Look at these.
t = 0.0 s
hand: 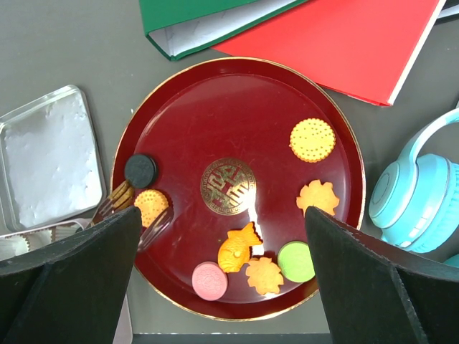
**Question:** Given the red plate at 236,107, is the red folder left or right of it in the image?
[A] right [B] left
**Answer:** [A]

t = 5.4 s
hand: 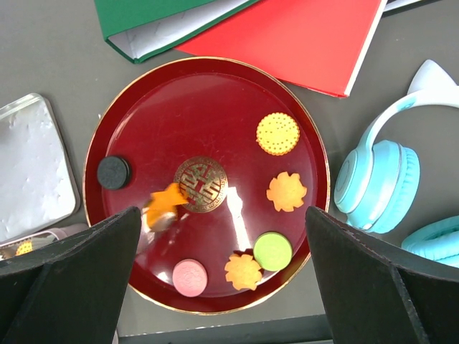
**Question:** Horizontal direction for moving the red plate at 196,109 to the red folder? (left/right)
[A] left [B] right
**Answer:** [B]

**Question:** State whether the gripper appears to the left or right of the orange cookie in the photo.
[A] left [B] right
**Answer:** [A]

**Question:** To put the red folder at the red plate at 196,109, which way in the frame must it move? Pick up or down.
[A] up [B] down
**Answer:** [B]

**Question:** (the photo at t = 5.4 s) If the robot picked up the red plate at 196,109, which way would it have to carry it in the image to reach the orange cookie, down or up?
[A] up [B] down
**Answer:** [B]

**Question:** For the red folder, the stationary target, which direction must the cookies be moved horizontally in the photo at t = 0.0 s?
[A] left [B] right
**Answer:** [B]

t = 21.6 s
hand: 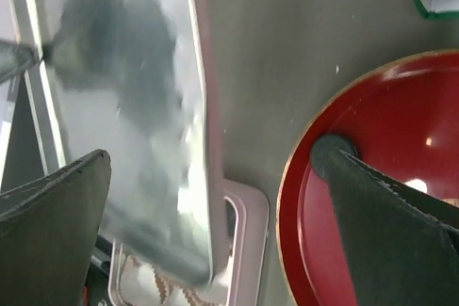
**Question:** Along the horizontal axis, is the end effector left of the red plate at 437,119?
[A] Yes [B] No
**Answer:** [A]

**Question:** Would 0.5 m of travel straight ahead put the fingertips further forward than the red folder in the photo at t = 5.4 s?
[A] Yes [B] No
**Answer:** [A]

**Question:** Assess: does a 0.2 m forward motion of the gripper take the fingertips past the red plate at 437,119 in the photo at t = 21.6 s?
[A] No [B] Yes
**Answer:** [B]

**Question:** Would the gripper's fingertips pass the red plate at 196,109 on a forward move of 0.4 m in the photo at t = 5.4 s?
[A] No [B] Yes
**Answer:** [B]

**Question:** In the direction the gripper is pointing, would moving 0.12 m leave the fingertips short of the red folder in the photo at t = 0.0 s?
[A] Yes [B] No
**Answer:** [A]

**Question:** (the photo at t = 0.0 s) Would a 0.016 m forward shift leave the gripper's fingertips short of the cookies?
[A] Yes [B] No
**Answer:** [A]

